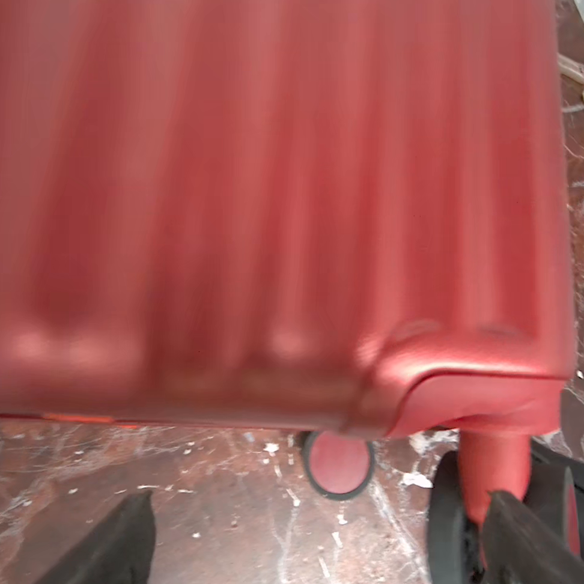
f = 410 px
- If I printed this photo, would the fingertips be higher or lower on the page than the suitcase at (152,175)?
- lower
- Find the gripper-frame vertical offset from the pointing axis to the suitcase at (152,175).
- 6.2 cm up
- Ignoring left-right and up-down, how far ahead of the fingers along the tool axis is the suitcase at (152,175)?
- about 5.6 cm
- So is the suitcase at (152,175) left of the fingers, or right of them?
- left
